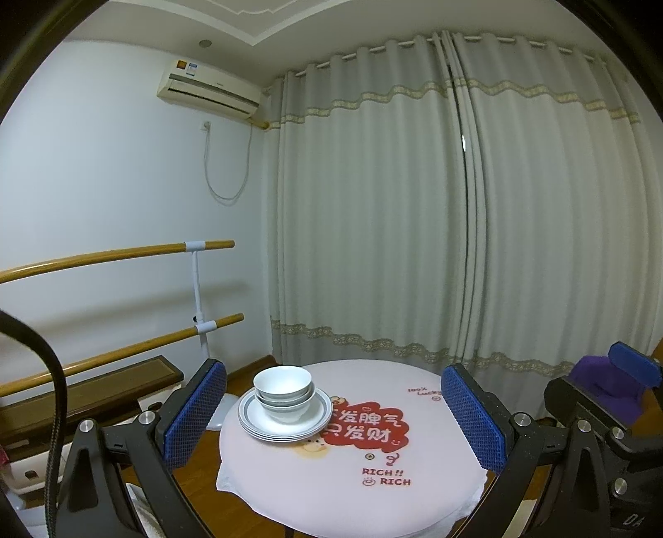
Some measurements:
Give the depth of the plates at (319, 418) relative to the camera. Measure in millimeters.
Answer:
489
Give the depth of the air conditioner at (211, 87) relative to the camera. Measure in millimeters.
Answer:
1318
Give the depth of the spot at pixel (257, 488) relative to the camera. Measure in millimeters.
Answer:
315
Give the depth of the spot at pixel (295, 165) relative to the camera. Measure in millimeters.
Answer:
1783
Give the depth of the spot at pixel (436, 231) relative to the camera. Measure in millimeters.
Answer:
1333
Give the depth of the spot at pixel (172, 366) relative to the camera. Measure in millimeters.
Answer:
1264
